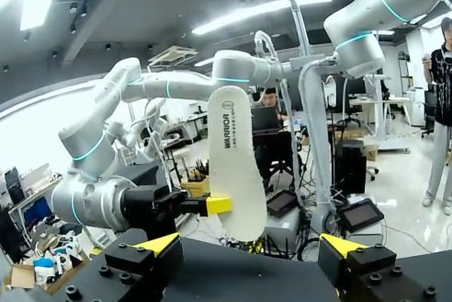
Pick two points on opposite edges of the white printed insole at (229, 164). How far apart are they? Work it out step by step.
Actual size ≈ 6.9 cm
Opposite edges: (210, 168), (254, 160)
Size in the image = sqrt((254 - 210)^2 + (168 - 160)^2) = 45 px
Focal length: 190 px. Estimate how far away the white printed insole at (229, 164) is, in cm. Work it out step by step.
Depth = focal length * actual size / size in the image = 190 * 6.9 / 45 = 29.1 cm
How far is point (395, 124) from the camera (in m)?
3.711
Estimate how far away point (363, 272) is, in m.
0.061
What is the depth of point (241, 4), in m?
2.998
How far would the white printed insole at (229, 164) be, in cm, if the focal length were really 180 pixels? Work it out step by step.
Depth = focal length * actual size / size in the image = 180 * 6.9 / 45 = 27.6 cm
